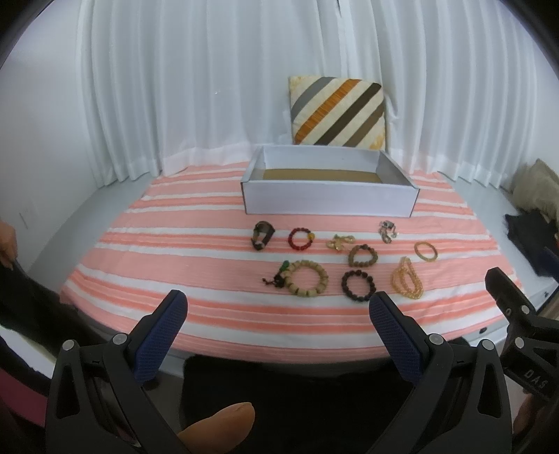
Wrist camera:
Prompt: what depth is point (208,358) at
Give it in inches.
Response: 12 inches.

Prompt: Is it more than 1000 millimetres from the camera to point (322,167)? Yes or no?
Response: No.

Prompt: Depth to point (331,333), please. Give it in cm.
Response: 32 centimetres.

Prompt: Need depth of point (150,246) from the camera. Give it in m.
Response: 0.50 metres.

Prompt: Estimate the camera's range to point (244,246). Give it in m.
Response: 0.49 metres.

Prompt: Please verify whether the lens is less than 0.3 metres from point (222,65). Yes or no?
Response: No.

